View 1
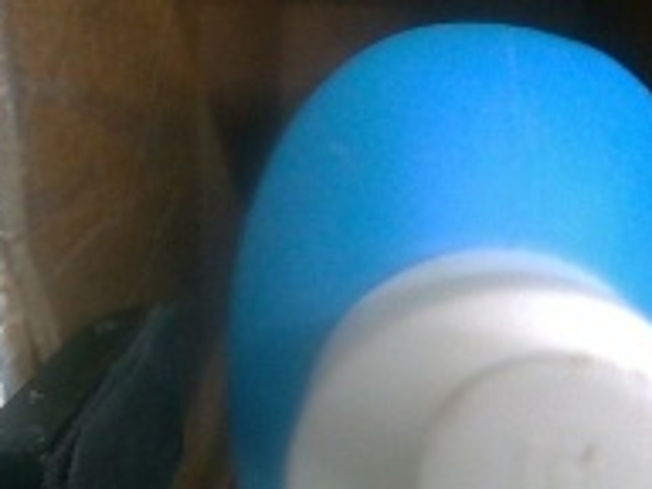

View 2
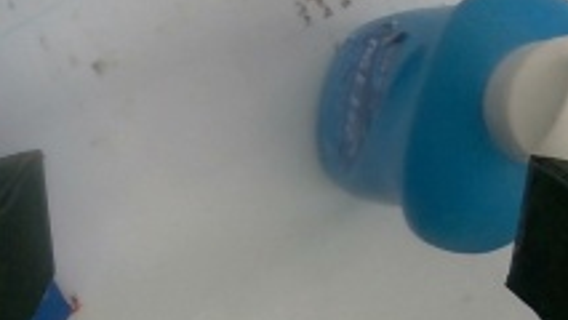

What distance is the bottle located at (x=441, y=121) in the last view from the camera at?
about 17.0 centimetres
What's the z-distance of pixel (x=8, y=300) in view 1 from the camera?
about 8.1 centimetres
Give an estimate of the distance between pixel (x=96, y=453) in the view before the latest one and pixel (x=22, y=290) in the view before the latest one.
about 2.2 centimetres
